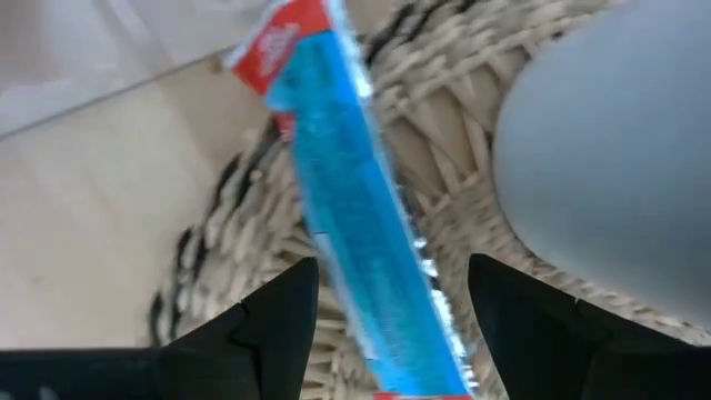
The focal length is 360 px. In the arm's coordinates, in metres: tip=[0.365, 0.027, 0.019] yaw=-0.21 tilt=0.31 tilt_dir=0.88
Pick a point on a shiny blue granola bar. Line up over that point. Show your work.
Shiny blue granola bar: at (356, 222)
Spot straight below the gripper: (391, 266)
Offset right in the image ~ -0.012 m
Offset up in the image ~ 0.015 m
Image right, in the arm's axes = (cos(yaw), sin(yaw)) = (cos(-0.21), sin(-0.21)) = (0.978, -0.208)
Image up, in the arm's axes = (-sin(yaw), cos(yaw)) = (0.208, 0.978)
Move = offset right * image right + offset up * image up = -0.012 * (0.978, -0.208) + 0.015 * (0.208, 0.978) = (-0.009, 0.017) m
New position = tip + move = (0.365, 0.027) + (-0.009, 0.017) = (0.356, 0.044) m
Distance to move = sqrt((-0.009)**2 + 0.017**2) = 0.019 m
Lined up to begin with (within 0.02 m)? 0.019 < 0.02, so yes
